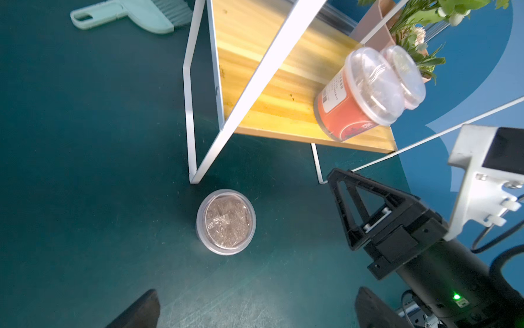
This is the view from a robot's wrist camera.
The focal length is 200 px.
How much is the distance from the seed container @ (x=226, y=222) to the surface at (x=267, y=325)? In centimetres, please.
Around 17.2 cm, point to point.
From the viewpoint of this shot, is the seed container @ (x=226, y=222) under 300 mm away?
yes
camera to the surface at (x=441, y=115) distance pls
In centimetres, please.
Roughly 61.2 cm from the viewpoint.
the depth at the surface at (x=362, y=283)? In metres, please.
That's 0.405 m.
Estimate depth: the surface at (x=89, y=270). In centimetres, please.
20.8 cm.
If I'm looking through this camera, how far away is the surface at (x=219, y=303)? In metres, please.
0.261 m or so.
